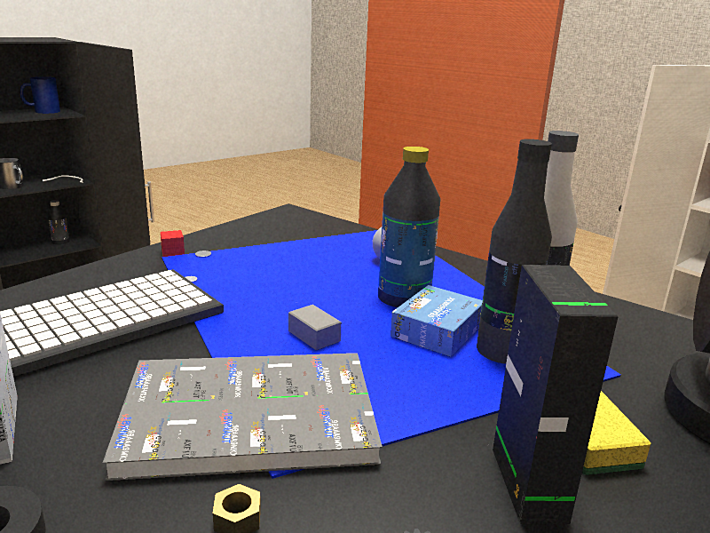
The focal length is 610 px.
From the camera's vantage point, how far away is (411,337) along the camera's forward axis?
2.244ft

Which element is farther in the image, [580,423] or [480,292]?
[480,292]

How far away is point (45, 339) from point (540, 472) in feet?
1.627

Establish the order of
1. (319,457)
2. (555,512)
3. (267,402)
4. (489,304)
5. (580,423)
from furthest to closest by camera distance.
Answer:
1. (489,304)
2. (267,402)
3. (319,457)
4. (555,512)
5. (580,423)

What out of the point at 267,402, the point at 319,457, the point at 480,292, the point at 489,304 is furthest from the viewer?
the point at 480,292

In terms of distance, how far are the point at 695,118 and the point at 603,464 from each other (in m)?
1.915

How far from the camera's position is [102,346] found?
2.116ft

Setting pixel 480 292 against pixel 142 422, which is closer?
pixel 142 422

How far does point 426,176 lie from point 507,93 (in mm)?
1182

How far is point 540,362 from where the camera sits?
0.419 meters

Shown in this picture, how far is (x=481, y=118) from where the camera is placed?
1852mm

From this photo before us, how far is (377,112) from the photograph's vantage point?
6.811ft

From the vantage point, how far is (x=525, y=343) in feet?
1.472

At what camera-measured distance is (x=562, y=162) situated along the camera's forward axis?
64.3cm

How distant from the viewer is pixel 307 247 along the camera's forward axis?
949 mm

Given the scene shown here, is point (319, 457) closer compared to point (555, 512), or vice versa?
point (555, 512)

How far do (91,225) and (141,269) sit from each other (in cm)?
159.5

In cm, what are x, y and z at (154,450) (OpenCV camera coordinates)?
(-15.7, 14.4, 48.1)

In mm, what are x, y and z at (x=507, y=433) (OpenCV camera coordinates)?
(121, 133, 489)

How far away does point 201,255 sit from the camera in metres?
0.896

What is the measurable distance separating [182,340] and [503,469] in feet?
1.213

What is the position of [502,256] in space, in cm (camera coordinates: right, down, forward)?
(14.9, -1.0, 61.8)

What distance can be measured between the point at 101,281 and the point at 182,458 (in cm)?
41.4
